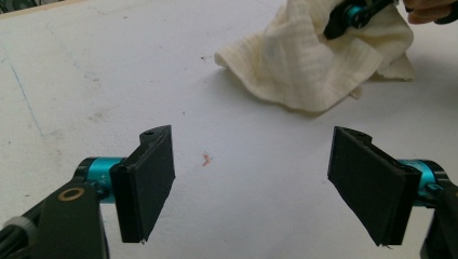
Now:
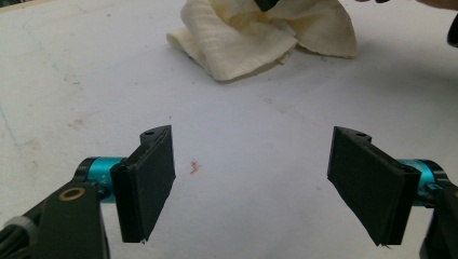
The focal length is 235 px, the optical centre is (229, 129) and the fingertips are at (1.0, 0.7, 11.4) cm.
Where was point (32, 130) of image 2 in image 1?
[56, 121]
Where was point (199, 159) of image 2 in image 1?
[211, 152]
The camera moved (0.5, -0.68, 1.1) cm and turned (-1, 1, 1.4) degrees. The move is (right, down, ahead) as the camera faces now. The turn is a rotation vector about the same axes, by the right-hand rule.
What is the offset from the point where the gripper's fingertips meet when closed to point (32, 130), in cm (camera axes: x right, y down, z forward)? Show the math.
In image 1: (56, 121)
Lens distortion: small
With the camera's turn undone = (56, 121) rotated by (1, -1, -1.4) degrees = (49, 121)
Shift in x = 49 - 32 = 17 px
Pixels from centre = 49 - 229 = -180 px
Depth = (focal length × move right - pixels from centre × move ahead) / shift = (235 × 0.5 - (-180) × 1.1) / 17 = (117.5 - (-198)) / 17 = 315.5 / 17 = 18.6 cm
Right of the camera = (x - centre x) × depth / focal length = (32 - 229) × 18.6 / 235 = -15.6 cm
Down from the camera = (y - centre y) × depth / focal length = (130 - 129) × 18.6 / 235 = 0.1 cm
From the fingertips = (right, down, depth) - fingertips = (-15.6, 0.1, 18.6) - (1.0, 0.7, 11.4) = (-16.6, -0.6, 7.2) cm
Between the fingers? no
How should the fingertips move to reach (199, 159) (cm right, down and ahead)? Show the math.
In image 1: (211, 152)
Lens distortion: small
With the camera's turn undone = (211, 152) rotated by (1, -1, -1.4) degrees = (207, 148)
Shift in y = 148 - 159 = -11 px
Pixels from centre = 148 - 129 = 19 px
Depth = (focal length × move down - pixels from centre × move ahead) / shift = (235 × (-0.68) - 19 × 1.1) / (-11) = (-159.8 - 20.9) / (-11) = -180.7 / (-11) = 16.4 cm
Right of the camera = (x - centre x) × depth / focal length = (199 - 229) × 16.4 / 235 = -2.1 cm
Down from the camera = (y - centre y) × depth / focal length = (159 - 129) × 16.4 / 235 = 2.1 cm
From the fingertips = (right, down, depth) - fingertips = (-2.1, 2.1, 16.4) - (1.0, 0.7, 11.4) = (-3.1, 1.4, 5.0) cm
Between the fingers? no
